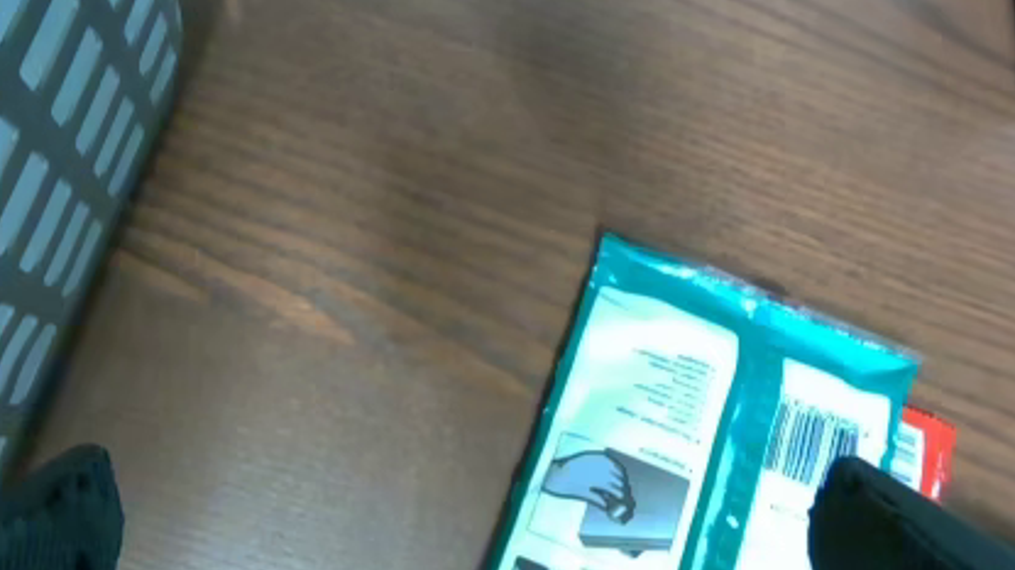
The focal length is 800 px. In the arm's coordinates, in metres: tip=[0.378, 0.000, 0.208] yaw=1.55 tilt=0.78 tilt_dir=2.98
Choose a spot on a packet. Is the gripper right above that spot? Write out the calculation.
Packet: pixel (720, 390)
Going straight down, the gripper lands at: (392, 485)
Error right in the picture ≈ 0.124 m
Error up in the picture ≈ 0.037 m
Picture right, in the arm's axes = (cos(yaw), sin(yaw)) = (cos(1.55), sin(1.55)) = (0.021, 1.000)
Picture up, in the arm's axes = (-sin(yaw), cos(yaw)) = (-1.000, 0.021)
Move = error right * picture right + error up * picture up = 0.124 * (0.021, 1.000) + 0.037 * (-1.000, 0.021) = (-0.034, 0.125) m
Target = tip + move = (0.378, 0.000) + (-0.034, 0.125) = (0.344, 0.125) m
Length of the move = sqrt((-0.034)^2 + 0.125^2) = 0.130 m
Lined up (within 0.02 m)? 0.130 >= 0.02, so no
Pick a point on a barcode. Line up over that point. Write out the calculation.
Barcode: pixel (810, 434)
Going straight down, the gripper lands at: (392, 485)
Error right in the picture ≈ 0.160 m
Error up in the picture ≈ 0.020 m
Picture right, in the arm's axes = (cos(yaw), sin(yaw)) = (cos(1.55), sin(1.55)) = (0.021, 1.000)
Picture up, in the arm's axes = (-sin(yaw), cos(yaw)) = (-1.000, 0.021)
Move = error right * picture right + error up * picture up = 0.160 * (0.021, 1.000) + 0.020 * (-1.000, 0.021) = (-0.017, 0.160) m
Target = tip + move = (0.378, 0.000) + (-0.017, 0.160) = (0.361, 0.160) m
Length of the move = sqrt((-0.017)^2 + 0.160^2) = 0.161 m
Lined up to begin with (within 0.02 m)? 0.161 >= 0.02, so no
